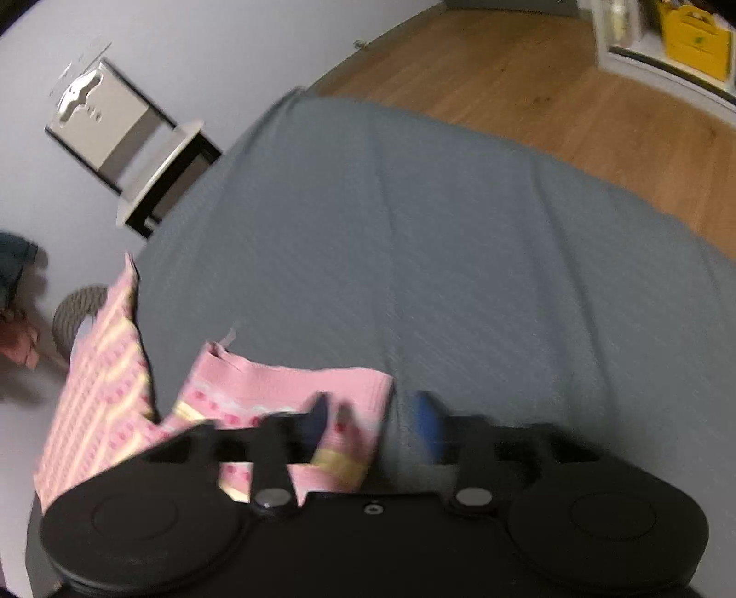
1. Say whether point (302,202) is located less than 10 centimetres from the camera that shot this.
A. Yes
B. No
B
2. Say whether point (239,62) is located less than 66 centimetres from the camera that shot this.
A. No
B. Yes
A
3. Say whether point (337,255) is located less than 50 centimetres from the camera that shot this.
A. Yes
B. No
A
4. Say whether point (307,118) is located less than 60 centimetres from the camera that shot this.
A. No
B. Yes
B
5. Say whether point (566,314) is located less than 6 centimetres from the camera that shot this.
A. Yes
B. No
B
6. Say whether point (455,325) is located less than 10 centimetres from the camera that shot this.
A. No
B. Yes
A
